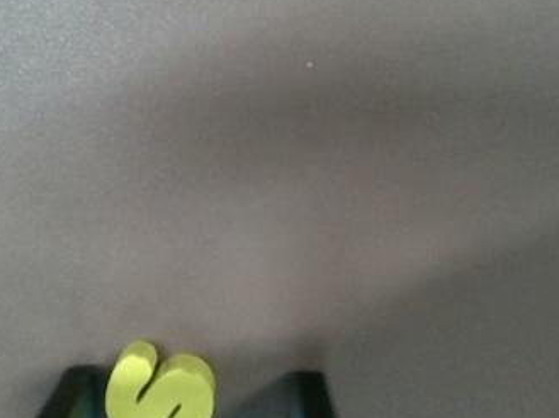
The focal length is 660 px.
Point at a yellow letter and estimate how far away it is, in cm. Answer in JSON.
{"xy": [140, 403], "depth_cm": 15.2}
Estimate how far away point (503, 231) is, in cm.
14.9
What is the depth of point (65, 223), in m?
0.151
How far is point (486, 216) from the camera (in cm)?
14.9
